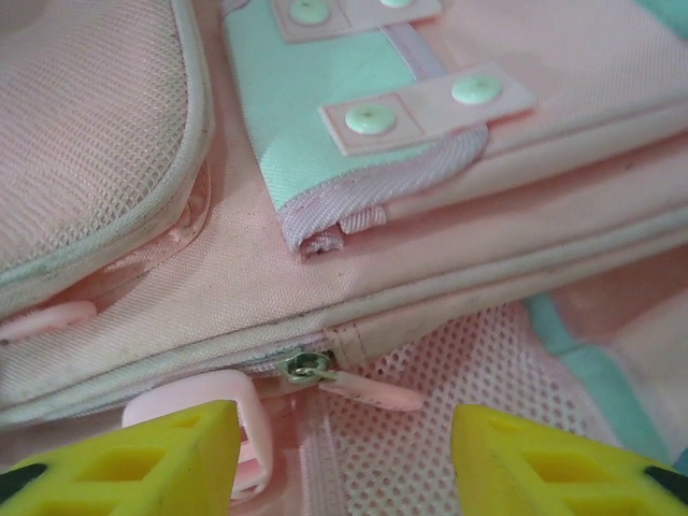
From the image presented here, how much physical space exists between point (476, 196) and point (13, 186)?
0.125 m

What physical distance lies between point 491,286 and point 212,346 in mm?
73

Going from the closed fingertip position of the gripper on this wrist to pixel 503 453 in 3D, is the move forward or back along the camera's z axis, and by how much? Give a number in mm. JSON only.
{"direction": "back", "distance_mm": 25}

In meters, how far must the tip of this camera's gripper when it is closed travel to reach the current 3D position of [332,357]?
0.019

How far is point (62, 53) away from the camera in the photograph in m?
0.135

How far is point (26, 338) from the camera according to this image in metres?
0.109

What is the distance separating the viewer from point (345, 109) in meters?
0.124

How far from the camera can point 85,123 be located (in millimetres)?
117

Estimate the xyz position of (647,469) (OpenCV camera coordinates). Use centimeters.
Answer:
(4.6, 3.1, 6.3)

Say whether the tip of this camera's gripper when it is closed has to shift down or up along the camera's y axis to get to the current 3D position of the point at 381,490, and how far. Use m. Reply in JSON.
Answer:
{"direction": "down", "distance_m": 0.022}

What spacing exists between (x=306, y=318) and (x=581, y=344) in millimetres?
78

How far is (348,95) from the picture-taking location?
129mm

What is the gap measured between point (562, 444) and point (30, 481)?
0.271 ft

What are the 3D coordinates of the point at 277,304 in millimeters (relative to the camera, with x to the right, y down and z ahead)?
(-16, 11, 106)

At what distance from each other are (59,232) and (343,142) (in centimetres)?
7.5

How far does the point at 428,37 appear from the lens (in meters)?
0.147

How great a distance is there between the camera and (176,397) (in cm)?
10.4

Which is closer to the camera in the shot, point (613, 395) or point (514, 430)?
point (514, 430)

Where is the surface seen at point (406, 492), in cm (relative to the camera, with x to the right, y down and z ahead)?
(1.6, 5.8, 10.5)

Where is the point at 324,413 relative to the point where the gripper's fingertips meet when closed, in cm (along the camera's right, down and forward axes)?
(-0.6, 0.5, 2.2)

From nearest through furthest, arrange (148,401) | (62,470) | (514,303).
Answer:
(62,470), (148,401), (514,303)

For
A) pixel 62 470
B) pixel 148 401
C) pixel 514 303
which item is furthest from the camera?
pixel 514 303

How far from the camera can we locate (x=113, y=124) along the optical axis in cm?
11.4

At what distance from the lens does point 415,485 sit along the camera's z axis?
10.6 centimetres

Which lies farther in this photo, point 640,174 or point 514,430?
point 640,174

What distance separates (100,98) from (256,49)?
5.3 cm
